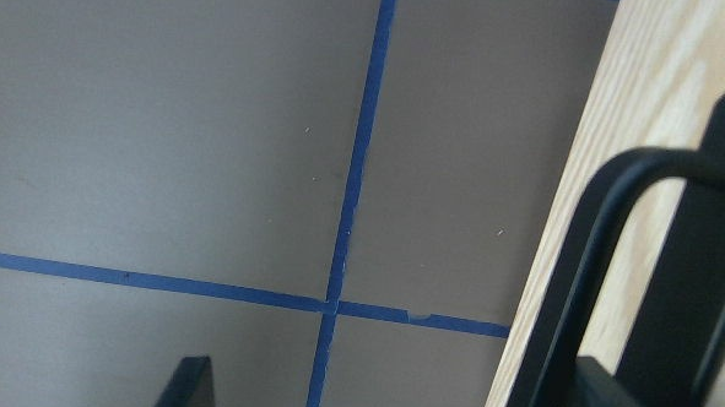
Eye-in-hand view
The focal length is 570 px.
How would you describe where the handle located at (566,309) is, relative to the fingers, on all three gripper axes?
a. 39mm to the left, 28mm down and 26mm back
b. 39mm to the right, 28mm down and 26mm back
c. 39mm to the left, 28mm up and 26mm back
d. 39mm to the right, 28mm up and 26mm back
d. 39mm to the right, 28mm up and 26mm back
